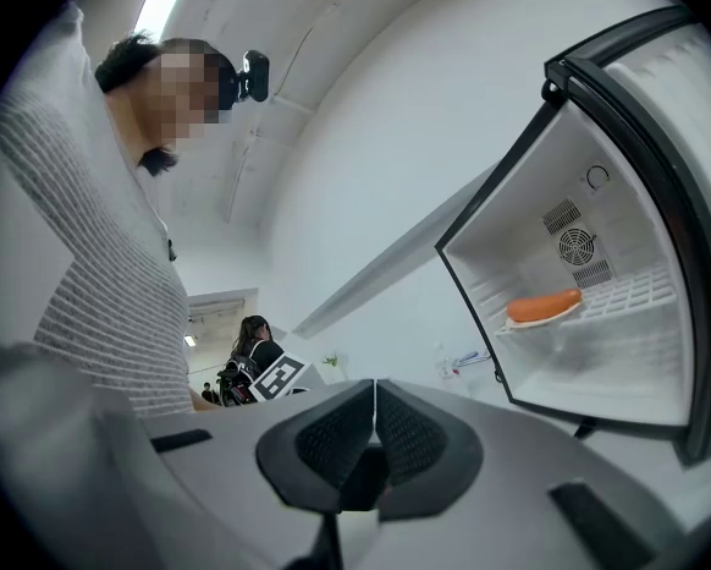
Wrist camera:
Now determine: the point at x=523, y=349 or the point at x=523, y=310, which is farther from the camera?
The point at x=523, y=349

Now determine: the point at x=325, y=366 or the point at x=393, y=409, which is farther from the camera?
The point at x=325, y=366

Now determine: the point at x=525, y=351 or the point at x=208, y=213, which is farther from the camera?
The point at x=208, y=213

How far off is the point at x=500, y=300 from whoever took this picture, in cm?
37.8cm

Quick check: how far is the point at x=525, y=351 from the point at x=500, y=300, in cm?
15.1cm

